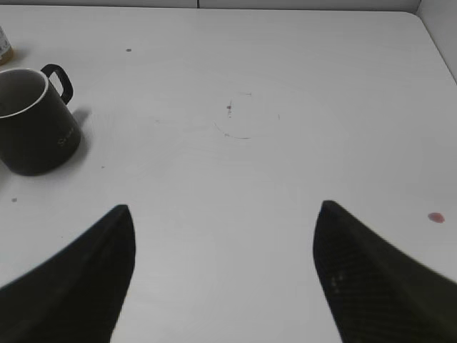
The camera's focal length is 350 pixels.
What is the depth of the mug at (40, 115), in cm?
38.4
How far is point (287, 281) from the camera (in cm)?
32.4
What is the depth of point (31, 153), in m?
0.371
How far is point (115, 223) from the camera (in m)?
0.101
